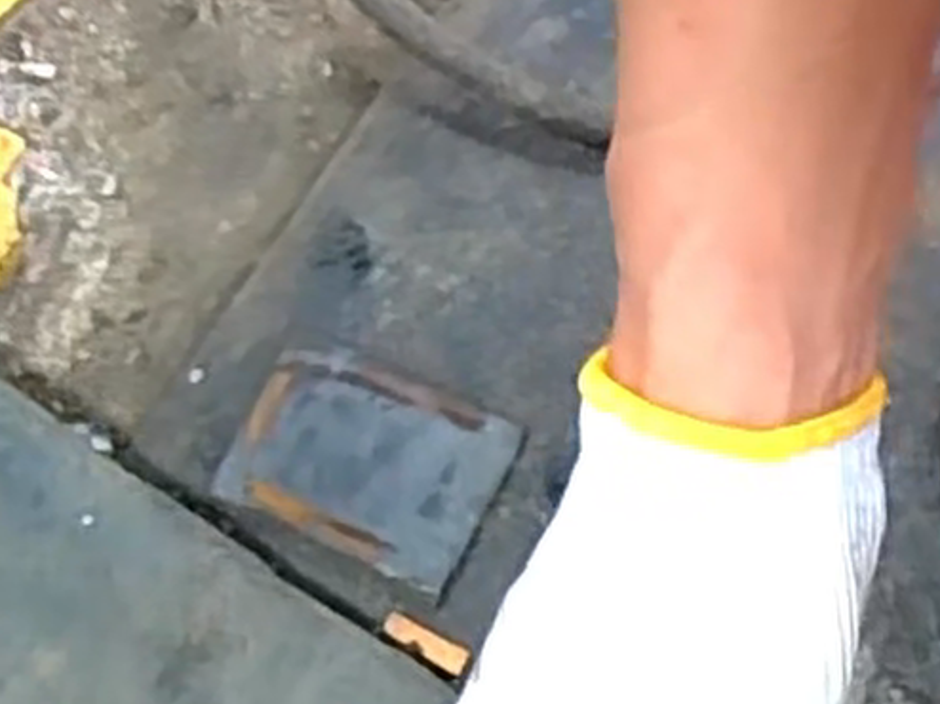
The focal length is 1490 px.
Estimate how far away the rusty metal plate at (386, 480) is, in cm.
55.6
